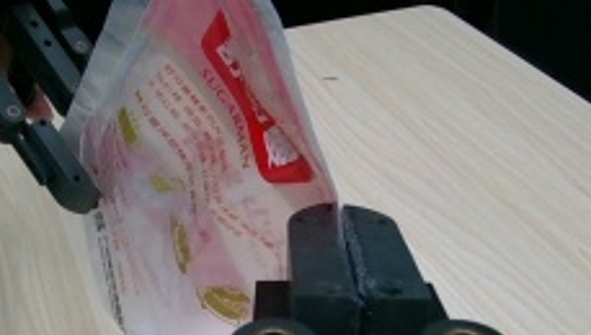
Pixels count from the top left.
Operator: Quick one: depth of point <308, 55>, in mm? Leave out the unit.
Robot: 585
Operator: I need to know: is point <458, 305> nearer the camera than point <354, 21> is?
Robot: Yes.
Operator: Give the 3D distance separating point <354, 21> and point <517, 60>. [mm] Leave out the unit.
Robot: 182
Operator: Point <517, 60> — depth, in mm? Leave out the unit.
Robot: 612
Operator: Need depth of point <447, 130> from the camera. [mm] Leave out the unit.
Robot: 500
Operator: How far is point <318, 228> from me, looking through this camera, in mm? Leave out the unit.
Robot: 101
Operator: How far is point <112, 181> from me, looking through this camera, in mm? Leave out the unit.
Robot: 207
